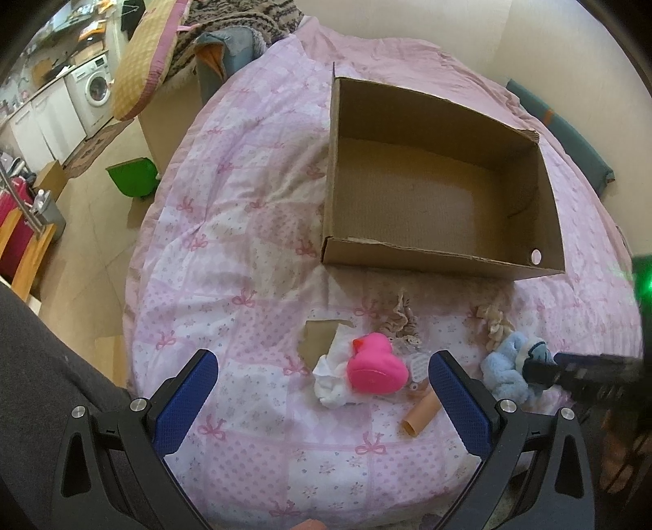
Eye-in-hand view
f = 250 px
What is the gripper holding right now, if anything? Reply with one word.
Nothing
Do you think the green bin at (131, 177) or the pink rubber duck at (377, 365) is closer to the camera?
The pink rubber duck.
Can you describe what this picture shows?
A gripper with blue pads is held over a bed with a pink patterned cover, where an open cardboard box and several small items lie, with a washing machine visible in the background.
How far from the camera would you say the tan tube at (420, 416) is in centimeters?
17.8 cm.
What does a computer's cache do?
It keeps frequently used data close at hand so it can be accessed faster.
